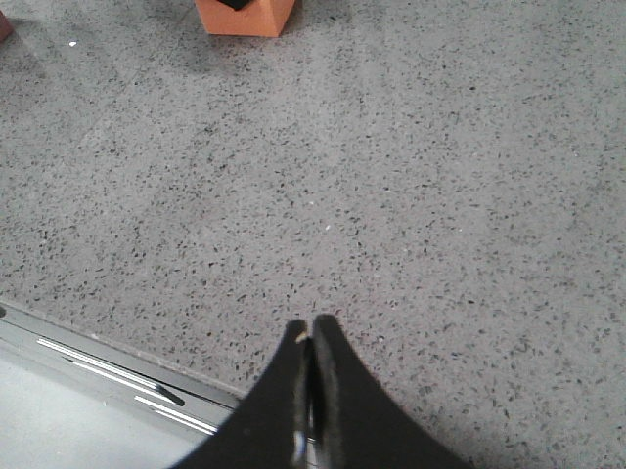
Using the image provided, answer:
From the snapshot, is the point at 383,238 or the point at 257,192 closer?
the point at 383,238

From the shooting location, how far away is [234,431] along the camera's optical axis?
7.0 centimetres

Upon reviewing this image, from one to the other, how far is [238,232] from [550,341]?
16.0 centimetres

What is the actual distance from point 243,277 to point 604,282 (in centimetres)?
17.0

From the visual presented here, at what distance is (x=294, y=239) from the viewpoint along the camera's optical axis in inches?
10.12

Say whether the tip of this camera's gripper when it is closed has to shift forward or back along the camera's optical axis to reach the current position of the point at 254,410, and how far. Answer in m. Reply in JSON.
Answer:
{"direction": "back", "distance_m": 0.041}

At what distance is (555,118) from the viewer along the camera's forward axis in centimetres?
27.7

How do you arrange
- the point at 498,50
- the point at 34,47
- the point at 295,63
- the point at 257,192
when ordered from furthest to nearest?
the point at 34,47 → the point at 295,63 → the point at 498,50 → the point at 257,192

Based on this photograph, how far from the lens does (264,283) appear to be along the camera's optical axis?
244 millimetres

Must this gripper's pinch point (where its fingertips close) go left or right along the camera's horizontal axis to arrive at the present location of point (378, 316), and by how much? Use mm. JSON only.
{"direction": "right", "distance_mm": 29}

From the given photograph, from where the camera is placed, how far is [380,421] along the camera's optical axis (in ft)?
0.235

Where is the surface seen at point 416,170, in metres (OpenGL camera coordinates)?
(0.060, 0.030, -0.271)

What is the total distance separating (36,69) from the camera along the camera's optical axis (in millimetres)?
385

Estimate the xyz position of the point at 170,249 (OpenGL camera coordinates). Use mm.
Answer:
(-76, -15, -265)

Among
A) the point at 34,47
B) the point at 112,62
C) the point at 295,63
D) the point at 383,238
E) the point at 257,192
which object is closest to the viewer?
the point at 383,238

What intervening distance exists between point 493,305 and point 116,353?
0.602ft

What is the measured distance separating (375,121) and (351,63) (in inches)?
2.34

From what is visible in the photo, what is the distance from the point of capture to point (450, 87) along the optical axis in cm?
30.4

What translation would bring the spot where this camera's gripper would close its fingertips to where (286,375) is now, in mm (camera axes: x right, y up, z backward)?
(-7, 5, 31)

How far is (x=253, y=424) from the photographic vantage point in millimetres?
71

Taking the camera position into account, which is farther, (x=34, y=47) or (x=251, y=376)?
(x=34, y=47)

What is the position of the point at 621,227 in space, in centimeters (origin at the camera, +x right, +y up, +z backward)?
(15.0, -0.2, -23.3)

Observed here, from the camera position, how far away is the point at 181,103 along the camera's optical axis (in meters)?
0.335

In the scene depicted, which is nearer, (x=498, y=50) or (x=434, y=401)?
(x=434, y=401)

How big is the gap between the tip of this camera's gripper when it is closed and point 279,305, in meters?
0.122

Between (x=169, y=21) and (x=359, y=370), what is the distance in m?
0.382

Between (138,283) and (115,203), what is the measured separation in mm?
62
